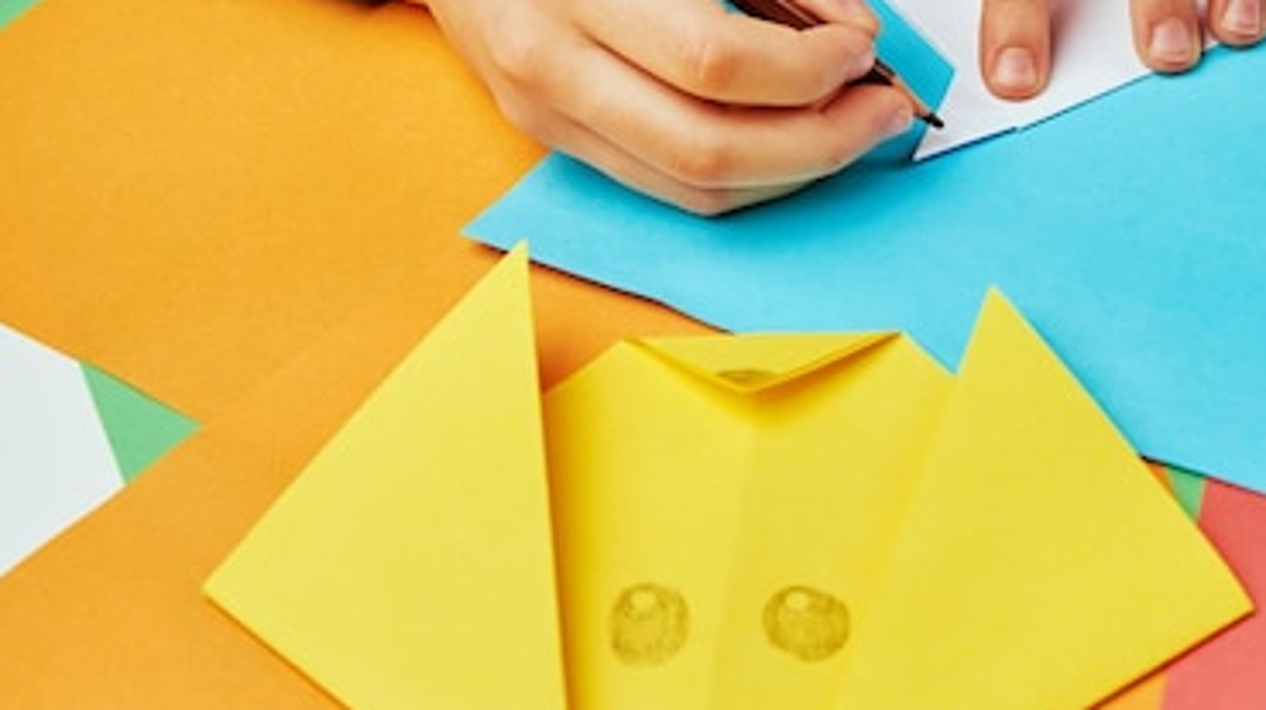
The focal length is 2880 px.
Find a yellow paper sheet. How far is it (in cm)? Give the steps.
Location: (735, 543)
Edges: (241, 543), (1229, 574)
Size in pixels = √((1229 − 241)² + (574 − 543)²) = 988 px
Real size ≈ 16.0 cm
Distance from the camera = focal length × real size ÷ size in pixels = 2880 × 16.0 ÷ 988 = 46.6 cm
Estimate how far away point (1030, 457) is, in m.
0.47
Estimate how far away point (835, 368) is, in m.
0.49
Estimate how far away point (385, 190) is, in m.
0.54
